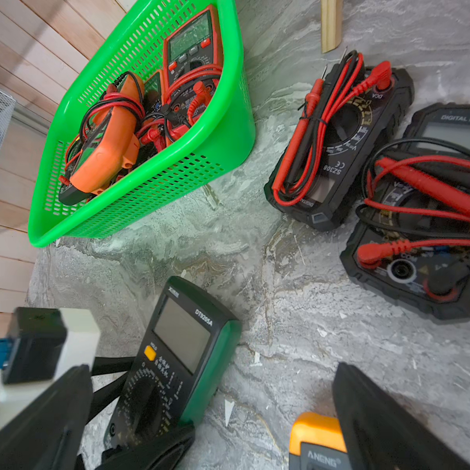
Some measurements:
Query: Suppose a robot labels objects in order along a horizontal pass, and the orange multimeter at (317, 441) gets an earlier label than the dark green multimeter at (191, 337). Did it start at the right or left?
Result: Right
Query: The orange multimeter at (317, 441) would end up on which side, right or left, if the picture were turned through 180°?
Result: Left
Query: Scanning the photo bottom row first and moving up, which gets encountered later, the orange multimeter at (317, 441) or the dark green multimeter at (191, 337)?
Result: The dark green multimeter
